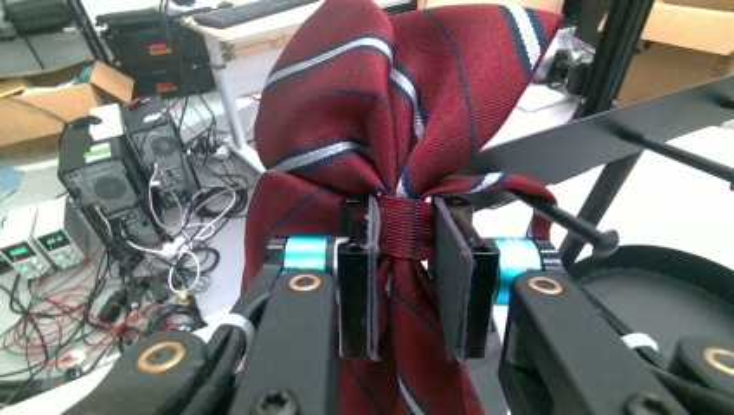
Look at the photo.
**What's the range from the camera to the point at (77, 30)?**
211.0 centimeters

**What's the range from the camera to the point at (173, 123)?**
133.9 centimeters

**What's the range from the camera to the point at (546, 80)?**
208.6 centimeters

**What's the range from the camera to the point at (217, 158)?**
173.9 centimeters

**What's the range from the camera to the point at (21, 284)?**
125.1 centimeters

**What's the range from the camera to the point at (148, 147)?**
131.3 centimeters

